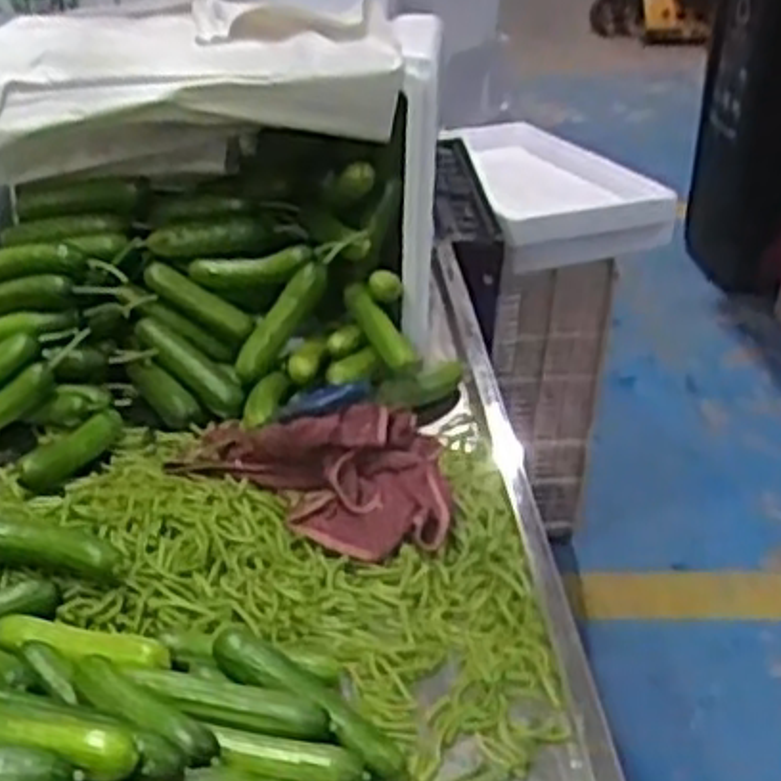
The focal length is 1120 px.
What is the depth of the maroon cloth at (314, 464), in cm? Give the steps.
Endpoints: (180, 471), (425, 433)
Real size ≈ 20.4 cm
Size in pixels = √((425 - 180)² + (471 - 433)²) = 248 px
Depth = focal length × real size / size in pixels = 1120 × 20.4 / 248 = 92.1 cm
